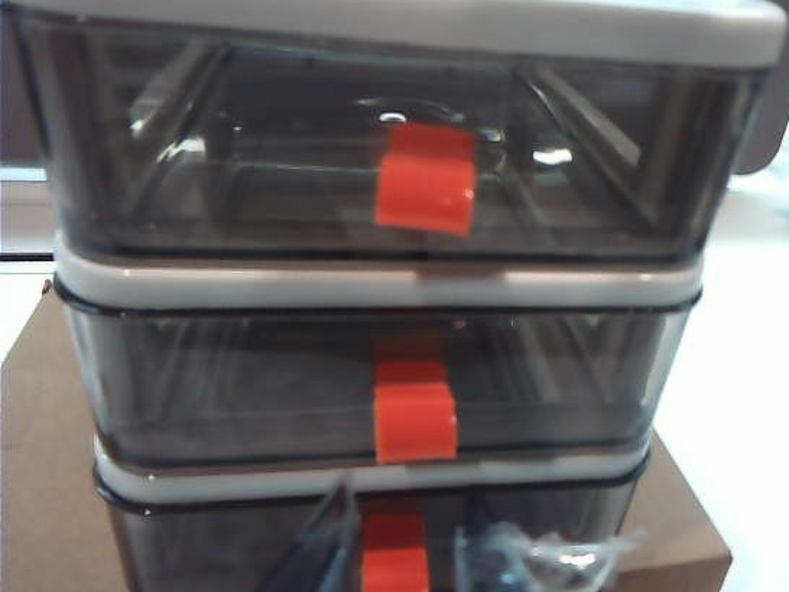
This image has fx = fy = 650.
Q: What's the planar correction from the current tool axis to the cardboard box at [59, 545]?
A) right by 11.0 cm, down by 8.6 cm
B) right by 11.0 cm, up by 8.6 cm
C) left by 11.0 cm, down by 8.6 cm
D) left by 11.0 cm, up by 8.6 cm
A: C
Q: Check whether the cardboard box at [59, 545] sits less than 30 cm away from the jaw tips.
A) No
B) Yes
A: B
